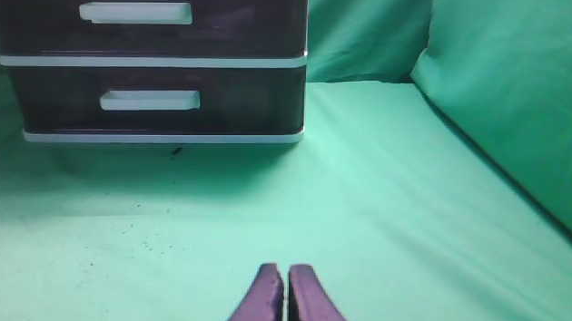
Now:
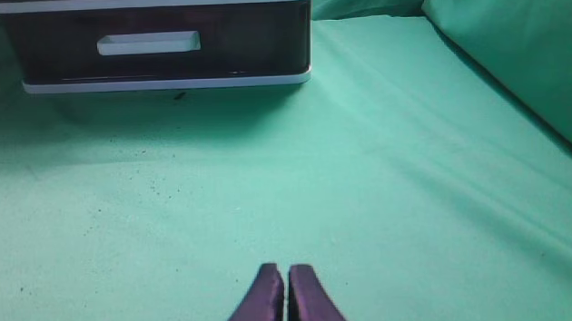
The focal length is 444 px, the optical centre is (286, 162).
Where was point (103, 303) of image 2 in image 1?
out of view
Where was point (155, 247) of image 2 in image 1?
[145, 304]
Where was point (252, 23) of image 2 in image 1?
[251, 85]
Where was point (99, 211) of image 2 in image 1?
[90, 265]
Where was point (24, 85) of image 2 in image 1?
[24, 133]
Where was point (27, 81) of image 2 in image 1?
[27, 129]
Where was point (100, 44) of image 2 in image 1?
[102, 99]
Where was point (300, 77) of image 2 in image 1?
[294, 137]
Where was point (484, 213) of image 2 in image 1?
[469, 281]
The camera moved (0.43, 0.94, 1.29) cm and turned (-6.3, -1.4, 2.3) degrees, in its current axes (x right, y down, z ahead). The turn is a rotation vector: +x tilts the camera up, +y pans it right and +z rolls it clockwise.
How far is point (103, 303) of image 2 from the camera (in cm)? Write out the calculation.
Same point in image 1: out of view, so can't triangulate
Depth ≈ 28.1 cm
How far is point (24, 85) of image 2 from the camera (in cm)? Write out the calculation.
Same point in image 1: (24, 133)
Lens distortion: small
Corrected for the turn = (24, 133) rotated by (6.3, 1.4, -2.3) degrees = (33, 95)
Disparity in y = 95 - 85 = 10 px
Pixels from centre = 95 - 162 = -67 px
Depth = (focal length · move down - pixels from centre · move ahead) / disparity = (444 · 0.94 - (-67) · 1.29) / 10 = (417.36 - (-86.43)) / 10 = 503.79 / 10 = 50.4 cm
